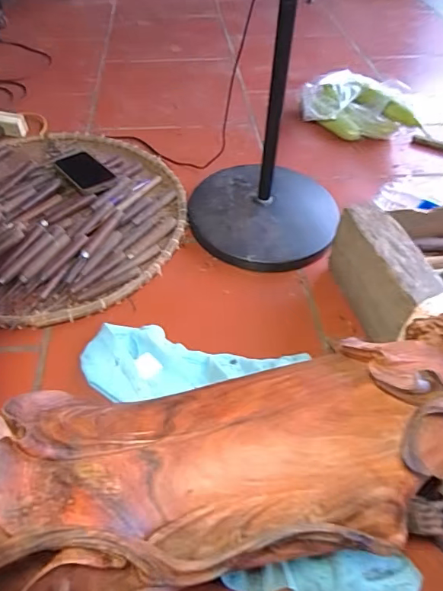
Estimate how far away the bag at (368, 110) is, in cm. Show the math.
Opposite edges: (301, 89), (421, 129)
True span across the line of sight ≈ 29.4 cm
Span in the image = √((421 - 301)² + (129 - 89)²) = 126 px
Focal length ≈ 460 px
Distance from the camera = focal length · true span / span in the image = 460 · 29.4 / 126 = 107.3 cm
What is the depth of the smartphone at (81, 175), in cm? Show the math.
Opposite edges: (65, 156), (104, 188)
True span across the line of sight ≈ 10.3 cm
Span in the image = √((104 - 65)² + (188 - 156)²) = 50 px
Distance from the camera = focal length · true span / span in the image = 460 · 10.3 / 50 = 94.8 cm
